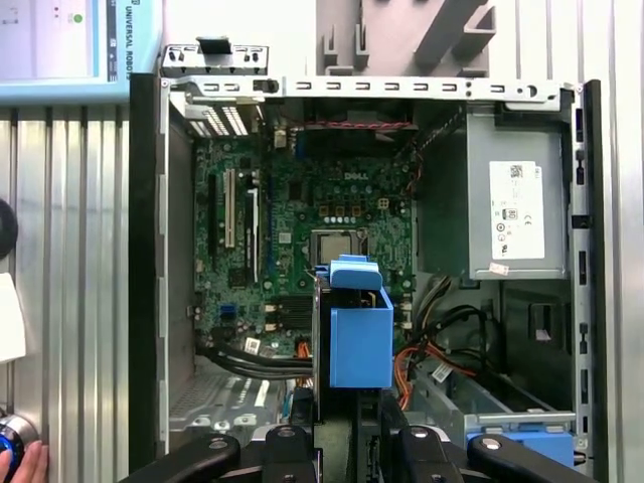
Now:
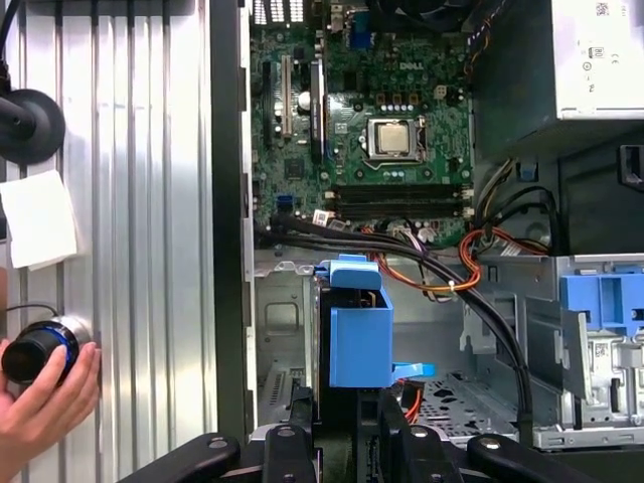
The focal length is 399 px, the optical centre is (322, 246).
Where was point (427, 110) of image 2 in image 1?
[370, 220]
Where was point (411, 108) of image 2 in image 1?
[353, 220]
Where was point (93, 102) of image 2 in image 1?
[46, 204]
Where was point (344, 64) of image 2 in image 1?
[290, 175]
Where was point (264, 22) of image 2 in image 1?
[208, 135]
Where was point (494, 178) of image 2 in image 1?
[433, 291]
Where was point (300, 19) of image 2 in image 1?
[244, 133]
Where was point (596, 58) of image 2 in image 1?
[509, 220]
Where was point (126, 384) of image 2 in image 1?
[72, 481]
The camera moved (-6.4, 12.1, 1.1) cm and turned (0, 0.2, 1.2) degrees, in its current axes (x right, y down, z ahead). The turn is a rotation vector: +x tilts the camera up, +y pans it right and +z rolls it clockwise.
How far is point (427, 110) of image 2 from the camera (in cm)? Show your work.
In image 1: (370, 220)
Lens distortion: small
Corrected for the turn = (370, 220) rotated by (0, -0.2, -1.2) degrees = (368, 219)
Disparity in y = 219 - 110 = 109 px
Pixels from centre = 219 - 246 = -27 px
Depth = (focal length * move down - pixels from centre * move ahead) / disparity = (399 * 12.1 - (-27) * 1.1) / 109 = (4827.9 - (-29.7)) / 109 = 4857.6 / 109 = 44.6 cm
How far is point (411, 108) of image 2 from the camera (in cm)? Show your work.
In image 1: (353, 220)
Lens distortion: small
Corrected for the turn = (353, 220) rotated by (0, -0.2, -1.2) degrees = (351, 219)
Disparity in y = 219 - 108 = 111 px
Pixels from centre = 219 - 246 = -27 px
Depth = (focal length * move down - pixels from centre * move ahead) / disparity = (399 * 12.1 - (-27) * 1.1) / 111 = (4827.9 - (-29.7)) / 111 = 4857.6 / 111 = 43.8 cm
